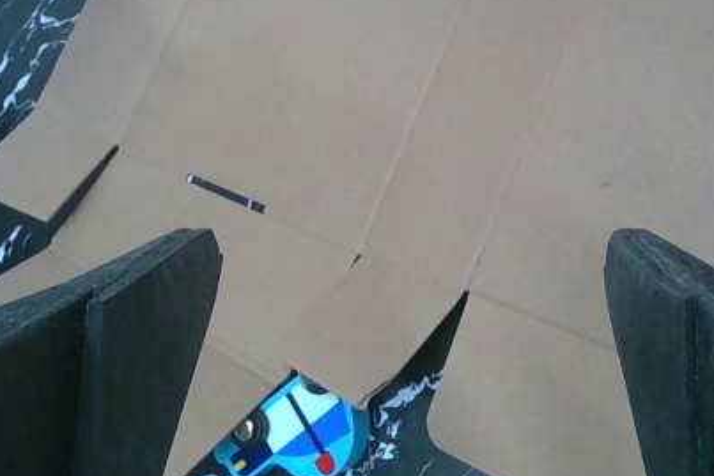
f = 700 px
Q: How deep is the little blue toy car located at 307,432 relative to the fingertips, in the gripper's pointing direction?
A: 1.3 centimetres along the approach axis.
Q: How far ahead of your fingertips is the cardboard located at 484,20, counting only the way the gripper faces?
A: Still 17.1 centimetres.
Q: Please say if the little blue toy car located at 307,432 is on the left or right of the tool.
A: Left.
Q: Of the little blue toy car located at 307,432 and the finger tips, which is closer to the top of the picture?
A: The finger tips are closer to the top edge than the little blue toy car located at 307,432.
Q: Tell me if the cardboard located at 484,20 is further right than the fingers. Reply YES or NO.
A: YES
